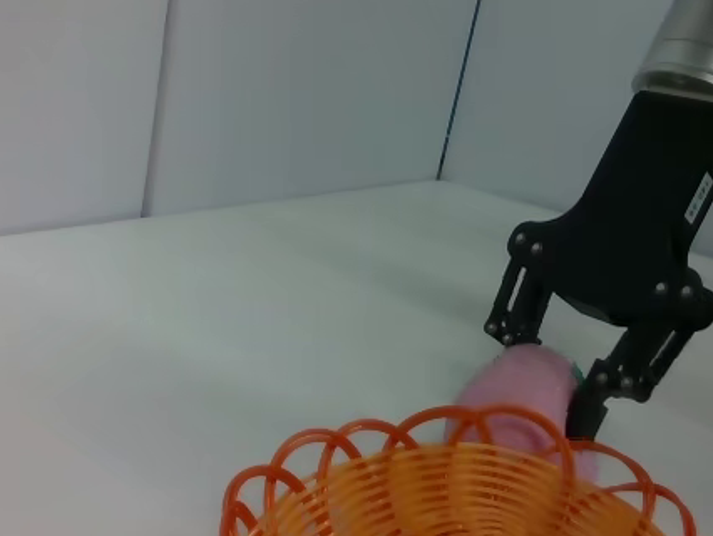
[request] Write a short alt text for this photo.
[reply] A black robotic gripper holds a soft-looking pink object behind an orange woven basket.
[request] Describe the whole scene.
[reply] An orange woven basket with a looped rim sits in the foreground on a white surface. Just behind it, a black two-fingered gripper is around a rounded pink object. Plain pale panels form the background.
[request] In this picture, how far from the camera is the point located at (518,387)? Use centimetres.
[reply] Around 40.3 cm.
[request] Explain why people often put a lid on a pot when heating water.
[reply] A lid traps heat and steam, so the water boils faster and uses less energy.
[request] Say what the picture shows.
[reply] The picture shows a black robot gripper at a pink object next to an orange basket on a white surface.
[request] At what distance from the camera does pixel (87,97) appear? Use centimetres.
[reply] Around 59.2 cm.
